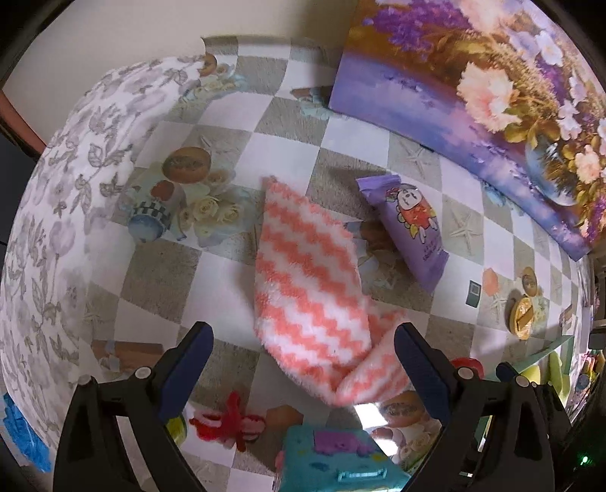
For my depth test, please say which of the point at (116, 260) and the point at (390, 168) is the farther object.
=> point at (390, 168)
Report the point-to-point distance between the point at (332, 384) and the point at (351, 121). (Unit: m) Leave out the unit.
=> 0.240
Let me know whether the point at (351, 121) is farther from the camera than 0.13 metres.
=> Yes
